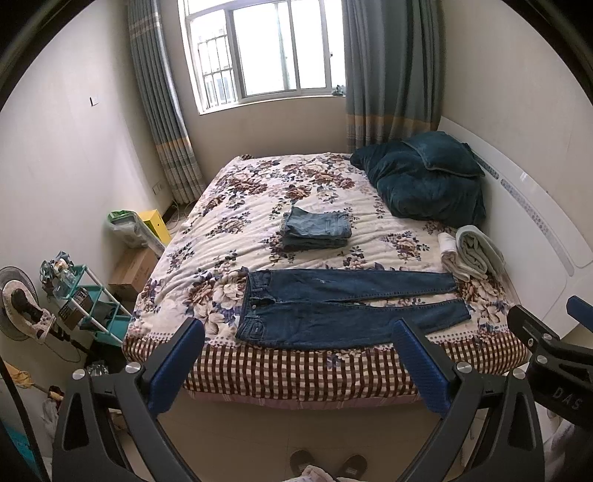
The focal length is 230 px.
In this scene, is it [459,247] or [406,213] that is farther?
[406,213]

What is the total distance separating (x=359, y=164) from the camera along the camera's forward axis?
5.020 ft

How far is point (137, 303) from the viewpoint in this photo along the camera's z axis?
892mm

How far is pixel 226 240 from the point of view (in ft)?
3.647

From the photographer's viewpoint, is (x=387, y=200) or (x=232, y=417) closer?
(x=232, y=417)

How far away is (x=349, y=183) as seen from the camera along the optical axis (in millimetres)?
1399

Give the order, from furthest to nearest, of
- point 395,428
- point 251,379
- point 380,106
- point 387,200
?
point 380,106 → point 387,200 → point 395,428 → point 251,379

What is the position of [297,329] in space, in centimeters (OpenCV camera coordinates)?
(-1.0, 26.4, 74.3)

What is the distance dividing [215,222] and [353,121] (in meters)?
1.404

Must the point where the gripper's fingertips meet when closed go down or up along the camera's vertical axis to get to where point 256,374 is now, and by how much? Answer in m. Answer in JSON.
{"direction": "down", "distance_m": 0.354}

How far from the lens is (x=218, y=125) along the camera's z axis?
180.1 centimetres

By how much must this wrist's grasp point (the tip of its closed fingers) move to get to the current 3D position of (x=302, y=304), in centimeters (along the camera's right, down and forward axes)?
(0.8, 15.5, 67.5)

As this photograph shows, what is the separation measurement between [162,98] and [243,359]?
219.9 centimetres

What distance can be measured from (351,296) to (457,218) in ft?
2.562

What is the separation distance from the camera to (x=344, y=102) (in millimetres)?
1617

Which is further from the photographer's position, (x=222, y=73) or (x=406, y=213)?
(x=222, y=73)

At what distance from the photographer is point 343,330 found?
72.9 centimetres

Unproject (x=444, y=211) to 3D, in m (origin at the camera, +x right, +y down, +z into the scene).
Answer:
(0.781, -0.218, 1.032)

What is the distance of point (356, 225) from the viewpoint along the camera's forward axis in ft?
3.674

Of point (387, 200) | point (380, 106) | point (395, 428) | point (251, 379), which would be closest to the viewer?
point (251, 379)

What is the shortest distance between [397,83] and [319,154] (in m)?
0.969

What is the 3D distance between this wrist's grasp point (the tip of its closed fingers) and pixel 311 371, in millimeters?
609

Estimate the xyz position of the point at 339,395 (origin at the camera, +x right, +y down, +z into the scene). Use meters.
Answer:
(0.120, 0.442, 0.593)

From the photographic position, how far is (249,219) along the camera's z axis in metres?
1.225

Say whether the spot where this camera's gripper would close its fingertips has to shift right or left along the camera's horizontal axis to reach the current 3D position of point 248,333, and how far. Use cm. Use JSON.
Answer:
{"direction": "left", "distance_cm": 18.2}

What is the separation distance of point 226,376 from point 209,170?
6.939ft

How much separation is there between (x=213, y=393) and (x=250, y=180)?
1.367 metres
